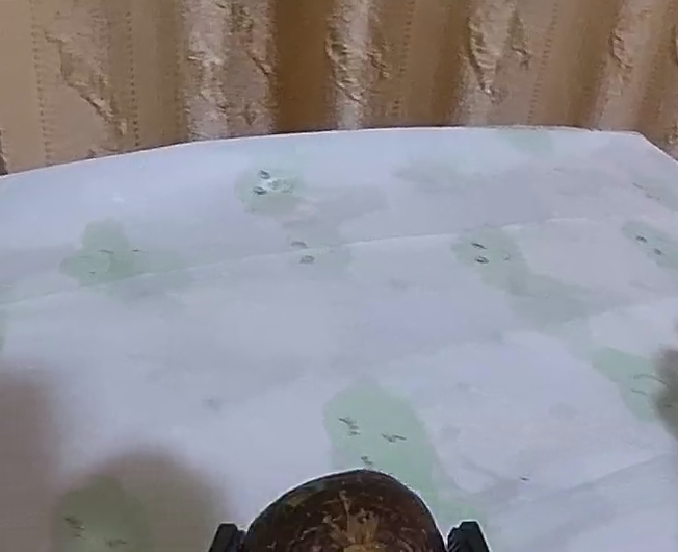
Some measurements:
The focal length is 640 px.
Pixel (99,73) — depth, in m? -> Depth: 0.597 m.
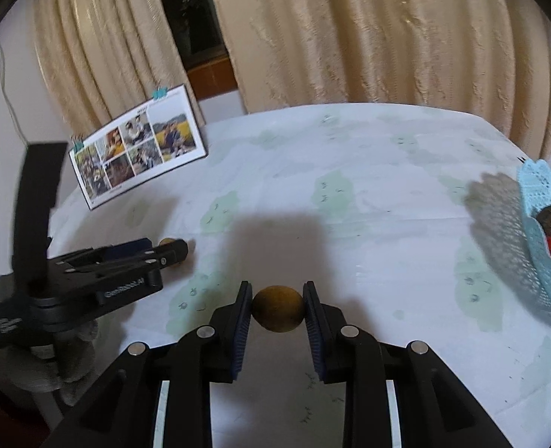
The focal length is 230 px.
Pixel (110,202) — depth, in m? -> Depth: 0.373 m.
